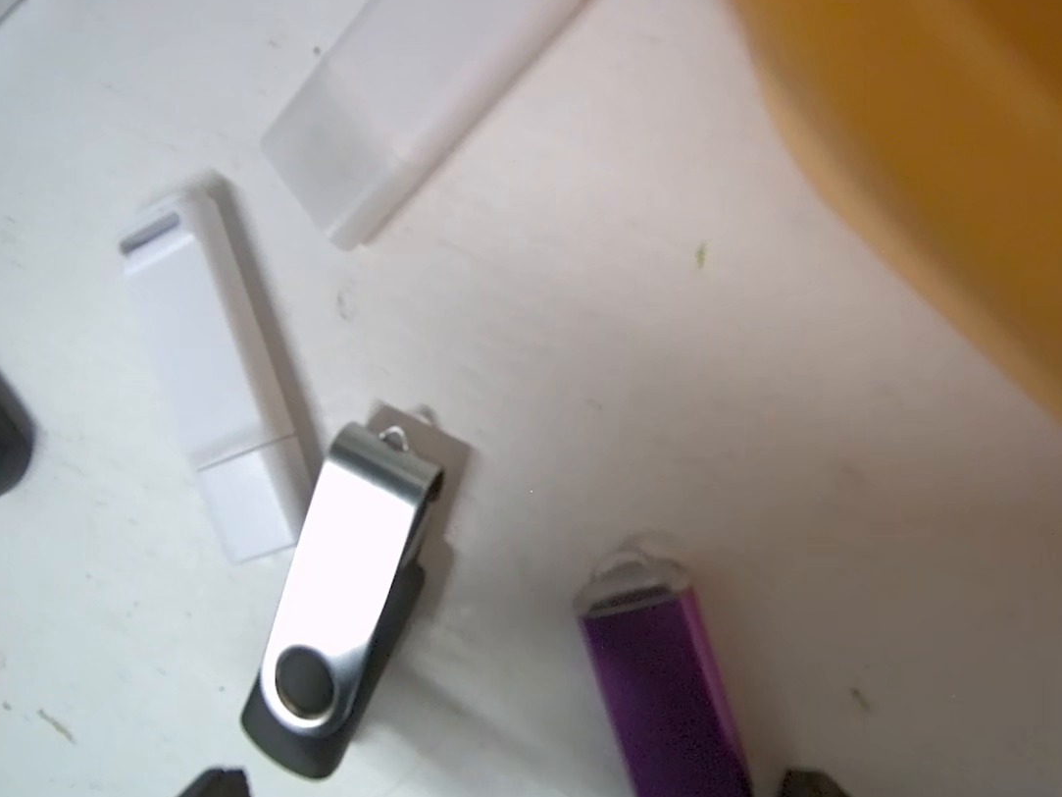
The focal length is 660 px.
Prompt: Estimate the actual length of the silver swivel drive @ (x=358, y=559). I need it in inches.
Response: 2.2

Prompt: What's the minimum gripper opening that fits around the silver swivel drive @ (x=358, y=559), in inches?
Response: 0.8

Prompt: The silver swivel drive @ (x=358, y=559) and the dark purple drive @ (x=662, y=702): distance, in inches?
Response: 1.9

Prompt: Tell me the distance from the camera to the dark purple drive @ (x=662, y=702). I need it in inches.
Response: 3.7

